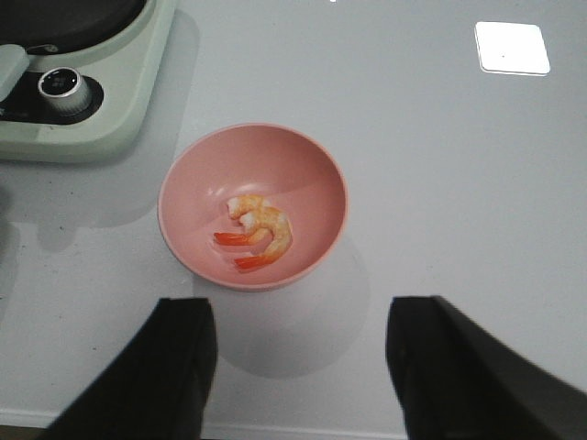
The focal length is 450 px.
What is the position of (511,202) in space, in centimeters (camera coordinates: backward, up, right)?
(-39.4, 0.6, 19.1)

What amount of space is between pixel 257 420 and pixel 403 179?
22.9 cm

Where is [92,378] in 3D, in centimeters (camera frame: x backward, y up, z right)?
(-32.0, -11.9, -13.9)

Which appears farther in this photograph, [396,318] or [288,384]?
[288,384]

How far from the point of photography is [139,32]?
39.8 centimetres

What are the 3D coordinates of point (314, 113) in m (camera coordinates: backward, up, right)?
(-0.436, 0.093, 0.023)

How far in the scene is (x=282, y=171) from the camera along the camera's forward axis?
1.217ft

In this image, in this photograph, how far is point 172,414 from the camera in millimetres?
77

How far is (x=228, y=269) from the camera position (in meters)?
0.346

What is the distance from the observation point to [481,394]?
80 millimetres

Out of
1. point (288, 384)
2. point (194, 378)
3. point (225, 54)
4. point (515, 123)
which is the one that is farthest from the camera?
point (225, 54)

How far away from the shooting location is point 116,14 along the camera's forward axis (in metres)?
0.389

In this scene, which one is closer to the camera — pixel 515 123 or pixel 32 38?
pixel 32 38

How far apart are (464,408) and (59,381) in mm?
318

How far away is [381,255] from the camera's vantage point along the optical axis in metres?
0.367

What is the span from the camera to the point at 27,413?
308 millimetres

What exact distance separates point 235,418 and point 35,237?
0.704 feet

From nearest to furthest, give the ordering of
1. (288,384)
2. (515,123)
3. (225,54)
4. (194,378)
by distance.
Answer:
(194,378) → (288,384) → (515,123) → (225,54)

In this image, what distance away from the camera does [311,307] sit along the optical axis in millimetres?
347

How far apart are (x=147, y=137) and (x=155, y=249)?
113 millimetres

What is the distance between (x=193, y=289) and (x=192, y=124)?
0.530 feet

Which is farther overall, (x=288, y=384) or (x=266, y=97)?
(x=266, y=97)

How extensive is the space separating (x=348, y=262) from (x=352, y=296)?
28 millimetres
